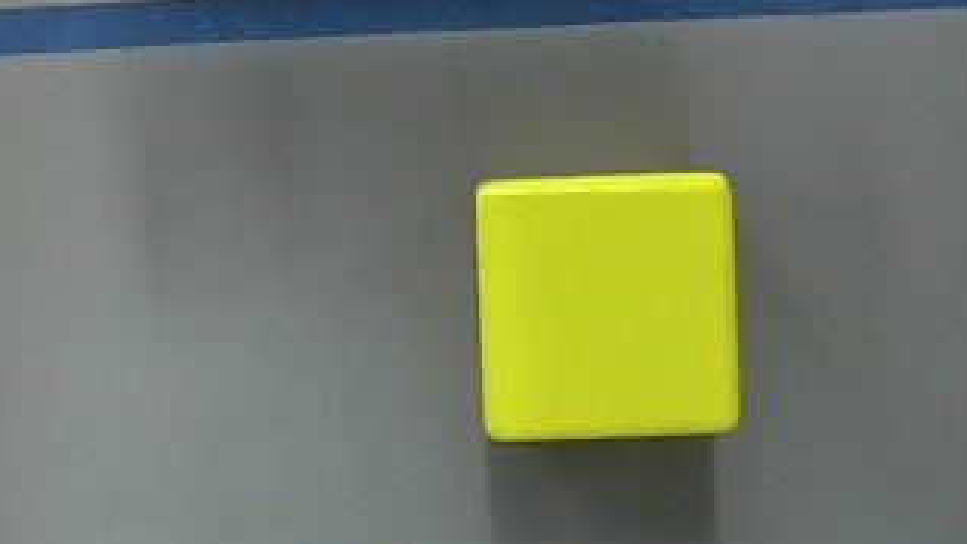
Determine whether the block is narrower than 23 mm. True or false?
false
